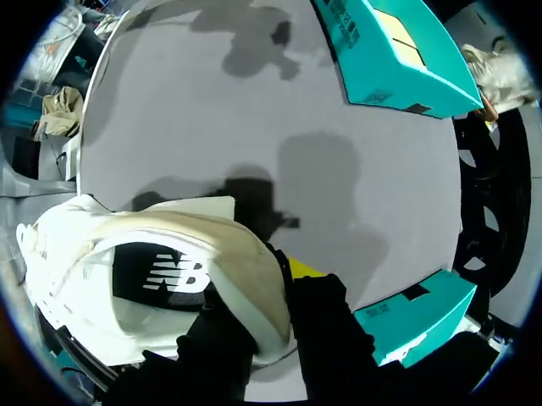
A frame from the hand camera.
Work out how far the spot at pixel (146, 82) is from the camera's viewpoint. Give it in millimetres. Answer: 236mm
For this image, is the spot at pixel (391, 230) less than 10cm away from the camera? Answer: no
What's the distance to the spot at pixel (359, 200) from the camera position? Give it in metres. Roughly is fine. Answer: 0.27m
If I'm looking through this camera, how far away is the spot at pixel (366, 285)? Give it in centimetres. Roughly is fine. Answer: 28cm
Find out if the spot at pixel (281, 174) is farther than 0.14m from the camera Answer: yes
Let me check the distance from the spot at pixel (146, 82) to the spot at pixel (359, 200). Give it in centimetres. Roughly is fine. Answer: 46cm
